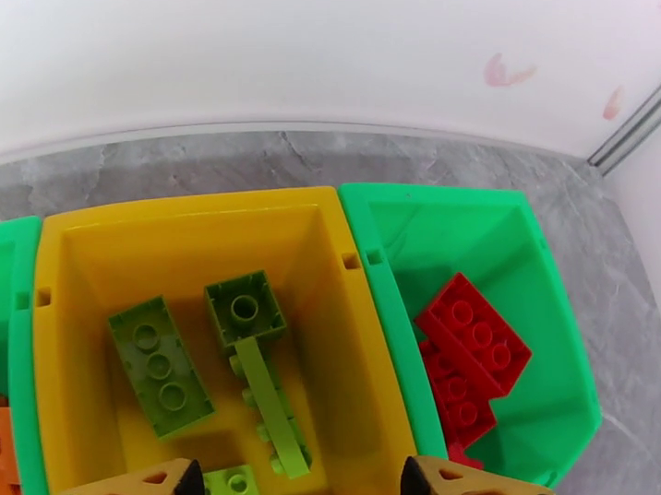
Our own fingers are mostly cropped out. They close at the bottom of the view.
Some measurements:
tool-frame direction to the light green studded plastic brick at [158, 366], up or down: down
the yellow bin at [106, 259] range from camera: 0.143 m
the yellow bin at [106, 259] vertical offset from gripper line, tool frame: 0.028 m up
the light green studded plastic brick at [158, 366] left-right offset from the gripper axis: 0.070 m left
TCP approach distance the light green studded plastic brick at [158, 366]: 0.075 m
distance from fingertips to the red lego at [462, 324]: 0.123 m
